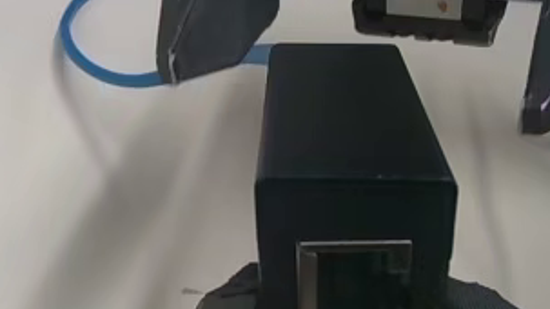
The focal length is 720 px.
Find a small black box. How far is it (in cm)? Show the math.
Position in the image: (354, 184)
Edges: (260, 304), (441, 304)
Size in the image = 441 − 260 = 181 px
Physical size ≈ 1.9 cm
Depth = focal length × physical size / size in the image = 720 × 1.9 / 181 = 7.6 cm
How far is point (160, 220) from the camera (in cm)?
24.0
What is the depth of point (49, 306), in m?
0.201
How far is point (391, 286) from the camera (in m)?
0.075
